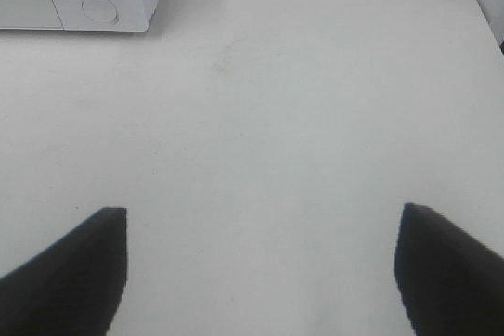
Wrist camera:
gap fingertips the round button at <98, 8> = 43 cm
